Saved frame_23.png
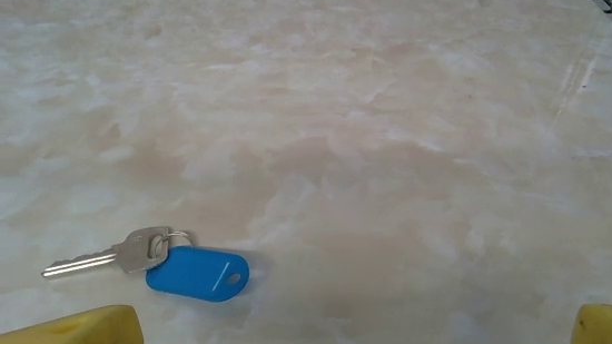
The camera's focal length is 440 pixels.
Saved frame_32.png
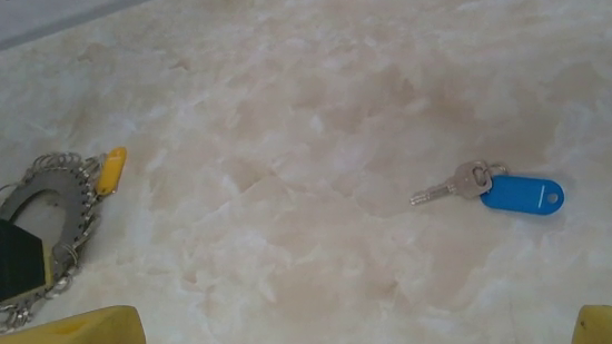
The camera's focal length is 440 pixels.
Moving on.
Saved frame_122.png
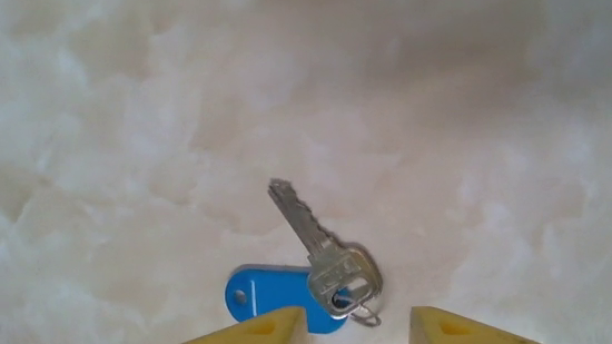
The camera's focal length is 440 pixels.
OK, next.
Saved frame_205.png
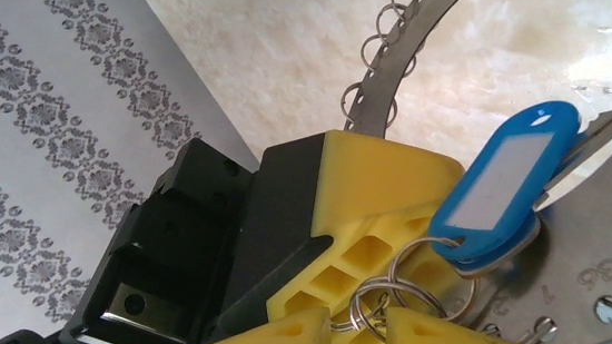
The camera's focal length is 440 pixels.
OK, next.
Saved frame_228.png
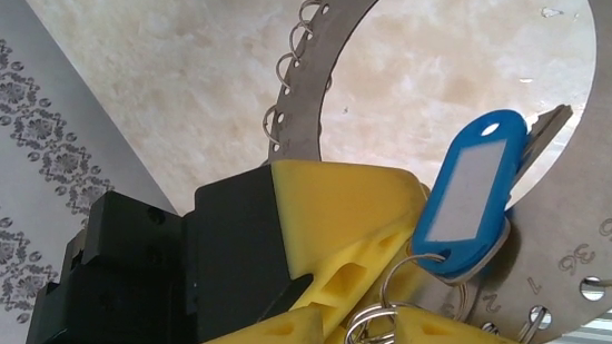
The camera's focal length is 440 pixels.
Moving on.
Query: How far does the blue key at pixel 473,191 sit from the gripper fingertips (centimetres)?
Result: 3.8 centimeters.
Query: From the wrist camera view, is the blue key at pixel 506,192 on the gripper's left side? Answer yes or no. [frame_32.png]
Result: No.
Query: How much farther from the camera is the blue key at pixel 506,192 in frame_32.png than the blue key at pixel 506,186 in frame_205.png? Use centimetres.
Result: 17.5 centimeters.
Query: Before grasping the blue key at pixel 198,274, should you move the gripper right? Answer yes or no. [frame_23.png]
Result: No.
